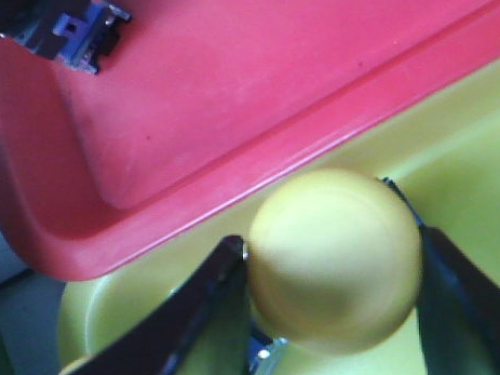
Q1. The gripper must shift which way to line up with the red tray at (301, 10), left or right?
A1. It's left for the red tray at (301, 10).

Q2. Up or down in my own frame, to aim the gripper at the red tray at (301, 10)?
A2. You'd move up.

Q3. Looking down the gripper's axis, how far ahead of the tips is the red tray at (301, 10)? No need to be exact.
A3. 11 centimeters from the fingertips.

